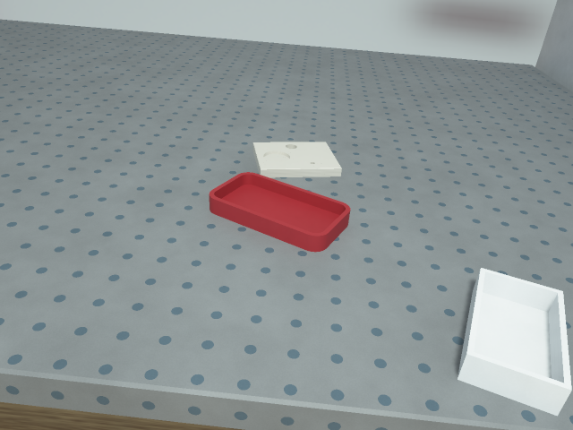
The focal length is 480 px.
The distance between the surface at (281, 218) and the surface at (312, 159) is 12.0 cm.
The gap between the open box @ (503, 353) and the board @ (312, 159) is 19.9 cm.
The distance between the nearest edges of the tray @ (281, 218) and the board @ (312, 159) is 2.2 cm.
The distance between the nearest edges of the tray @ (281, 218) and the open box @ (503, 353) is 11.5 cm.
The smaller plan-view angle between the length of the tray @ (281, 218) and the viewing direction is 62°.
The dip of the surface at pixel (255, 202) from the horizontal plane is 0°.
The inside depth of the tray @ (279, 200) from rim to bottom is 1.1 cm.
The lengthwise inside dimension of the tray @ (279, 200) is 11.0 cm.
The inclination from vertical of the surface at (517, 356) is 90°.
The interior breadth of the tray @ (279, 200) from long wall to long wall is 5.7 cm.
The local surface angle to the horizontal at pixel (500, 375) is 90°.
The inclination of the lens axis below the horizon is 31°.
